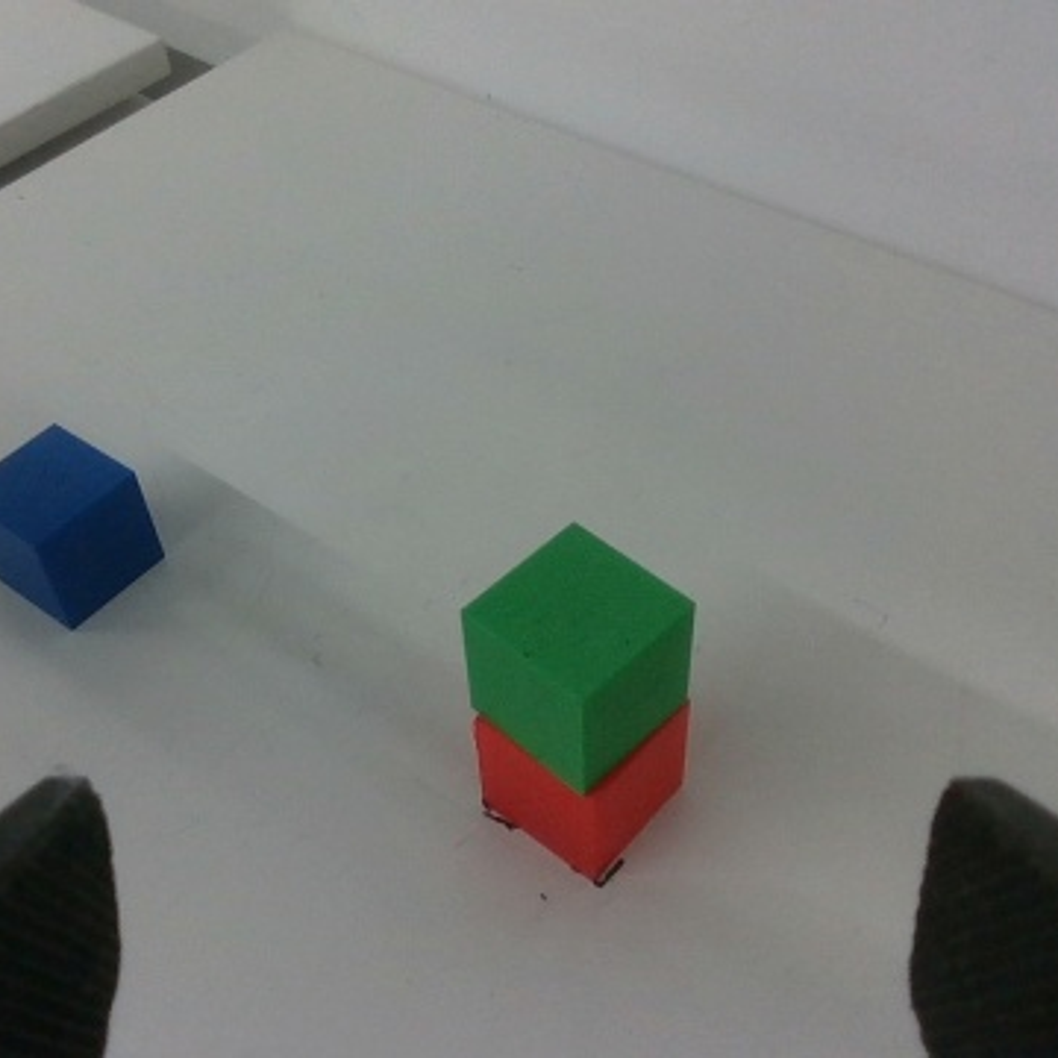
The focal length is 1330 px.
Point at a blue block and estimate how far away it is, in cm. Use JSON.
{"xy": [54, 509], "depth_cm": 51.4}
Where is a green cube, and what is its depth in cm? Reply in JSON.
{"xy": [577, 627], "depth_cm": 38.7}
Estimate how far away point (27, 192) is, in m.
0.75
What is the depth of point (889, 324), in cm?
62.0
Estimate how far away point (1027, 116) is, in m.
0.57
